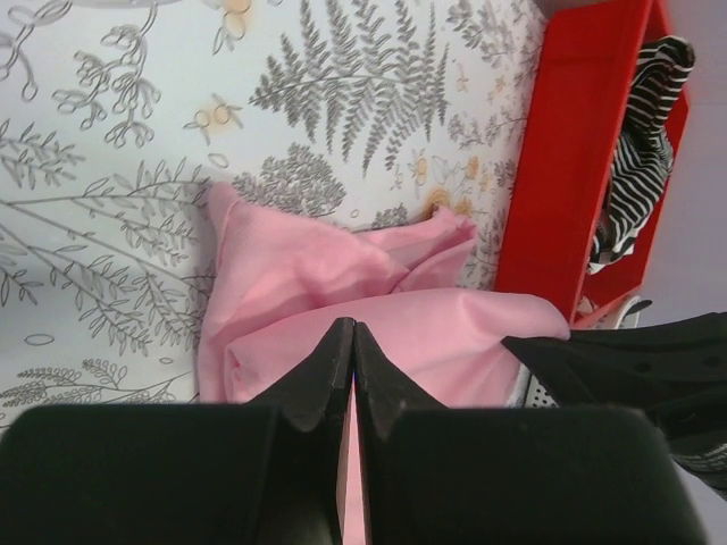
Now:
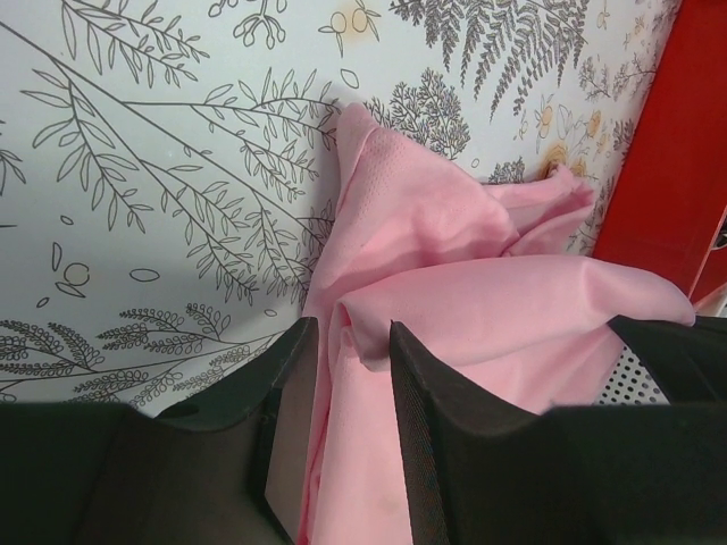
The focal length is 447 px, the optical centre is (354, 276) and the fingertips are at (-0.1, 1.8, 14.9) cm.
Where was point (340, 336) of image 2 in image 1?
[232, 376]
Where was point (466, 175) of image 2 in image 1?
[336, 228]
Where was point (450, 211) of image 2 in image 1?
[327, 259]
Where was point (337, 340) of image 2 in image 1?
[230, 378]
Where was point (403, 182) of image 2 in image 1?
[272, 241]
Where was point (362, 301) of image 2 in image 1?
[249, 345]
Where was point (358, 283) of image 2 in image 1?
[246, 329]
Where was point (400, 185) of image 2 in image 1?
[270, 244]
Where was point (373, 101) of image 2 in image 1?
[243, 175]
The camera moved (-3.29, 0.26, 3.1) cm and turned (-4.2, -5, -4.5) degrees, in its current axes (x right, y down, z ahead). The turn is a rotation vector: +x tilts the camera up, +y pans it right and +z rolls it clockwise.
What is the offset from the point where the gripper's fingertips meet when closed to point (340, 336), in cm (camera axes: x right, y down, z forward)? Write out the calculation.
Match in image 1: (232, 376)
Lens distortion: small
Corrected for the turn = (232, 376) rotated by (4.2, 5, 4.5) degrees = (268, 332)
Parallax in x = 268 - 340 = -72 px
Pixels from centre = 268 - 354 = -86 px
Depth = (focal length * move right - pixels from centre * move ahead) / parallax = (447 * (-3.29) - (-86) * 3.1) / (-72) = (-1470.63 - (-266.6)) / (-72) = -1204.03 / (-72) = 16.7 cm
Right of the camera = (x - centre x) * depth / focal length = (340 - 354) * 16.7 / 447 = -0.5 cm
Down from the camera = (y - centre y) * depth / focal length = (336 - 276) * 16.7 / 447 = 2.2 cm
From the fingertips = (right, down, depth) - fingertips = (-0.5, 2.2, 16.7) - (-0.1, 1.8, 14.9) = (-0.4, 0.4, 1.8) cm
Between the fingers? maybe
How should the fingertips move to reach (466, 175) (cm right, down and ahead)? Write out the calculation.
Match in image 1: (336, 228)
Lens distortion: small
Corrected for the turn = (336, 228) rotated by (4.2, 5, 4.5) degrees = (380, 195)
Parallax in x = 380 - 466 = -86 px
Pixels from centre = 380 - 354 = 26 px
Depth = (focal length * move right - pixels from centre * move ahead) / parallax = (447 * (-3.29) - 26 * 3.1) / (-86) = (-1470.63 - 80.6) / (-86) = -1551.23 / (-86) = 18.0 cm
Right of the camera = (x - centre x) * depth / focal length = (466 - 354) * 18.0 / 447 = 4.5 cm
Down from the camera = (y - centre y) * depth / focal length = (175 - 276) * 18.0 / 447 = -4.1 cm
From the fingertips = (right, down, depth) - fingertips = (4.5, -4.1, 18.0) - (-0.1, 1.8, 14.9) = (4.6, -5.9, 3.1) cm
Between the fingers? no
